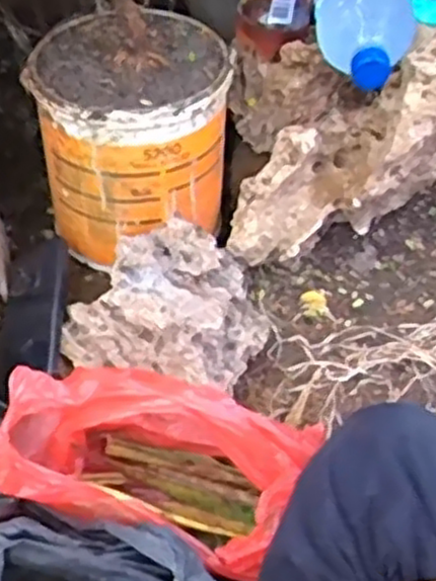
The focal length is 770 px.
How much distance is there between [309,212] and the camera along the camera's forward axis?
0.771 metres

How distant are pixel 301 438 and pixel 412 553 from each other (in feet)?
0.508

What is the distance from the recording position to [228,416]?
582 millimetres

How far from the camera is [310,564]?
515mm

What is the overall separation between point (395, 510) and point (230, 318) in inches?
9.82

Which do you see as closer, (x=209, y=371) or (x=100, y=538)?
(x=100, y=538)

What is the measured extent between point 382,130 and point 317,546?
1.305 feet

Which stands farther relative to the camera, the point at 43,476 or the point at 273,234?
the point at 273,234

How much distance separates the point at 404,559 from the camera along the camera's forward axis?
499 millimetres

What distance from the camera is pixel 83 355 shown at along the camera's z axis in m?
0.685

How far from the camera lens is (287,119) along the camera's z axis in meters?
0.769

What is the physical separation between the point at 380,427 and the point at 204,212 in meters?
0.299

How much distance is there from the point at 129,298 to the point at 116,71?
0.200m

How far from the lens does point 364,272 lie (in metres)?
0.841

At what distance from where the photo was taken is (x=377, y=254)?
33.59 inches

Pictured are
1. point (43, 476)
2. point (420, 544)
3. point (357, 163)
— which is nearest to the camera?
point (420, 544)

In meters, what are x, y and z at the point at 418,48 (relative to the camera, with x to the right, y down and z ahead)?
(0.179, -0.218, 0.716)

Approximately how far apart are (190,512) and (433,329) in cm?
30.5

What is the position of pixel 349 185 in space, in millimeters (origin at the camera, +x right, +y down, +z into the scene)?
(126, -101, 760)

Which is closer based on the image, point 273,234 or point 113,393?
point 113,393

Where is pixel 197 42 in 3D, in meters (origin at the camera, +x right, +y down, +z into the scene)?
(-0.020, -0.229, 0.719)

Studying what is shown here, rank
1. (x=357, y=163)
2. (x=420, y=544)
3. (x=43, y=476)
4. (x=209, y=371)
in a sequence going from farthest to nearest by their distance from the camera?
(x=357, y=163), (x=209, y=371), (x=43, y=476), (x=420, y=544)

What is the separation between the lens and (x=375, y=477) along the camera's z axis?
521 mm
